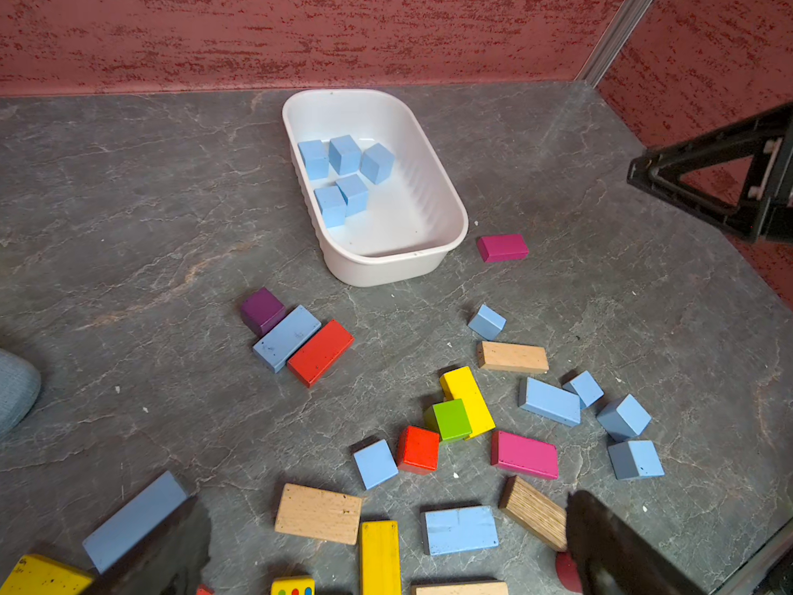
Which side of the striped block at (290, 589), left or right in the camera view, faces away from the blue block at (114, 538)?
right
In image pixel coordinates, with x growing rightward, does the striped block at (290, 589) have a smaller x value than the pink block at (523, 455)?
yes
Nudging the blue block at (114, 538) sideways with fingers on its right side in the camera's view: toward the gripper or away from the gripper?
away from the gripper
